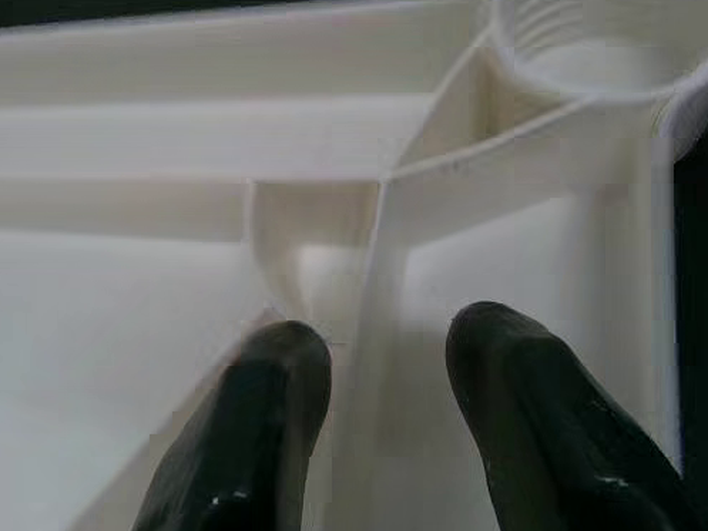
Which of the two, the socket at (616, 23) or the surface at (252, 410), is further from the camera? socket at (616, 23)
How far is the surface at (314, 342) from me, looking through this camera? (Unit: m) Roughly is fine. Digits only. 0.09
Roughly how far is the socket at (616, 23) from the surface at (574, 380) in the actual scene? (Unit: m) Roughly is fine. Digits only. 0.11
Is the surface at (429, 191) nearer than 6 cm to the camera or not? no
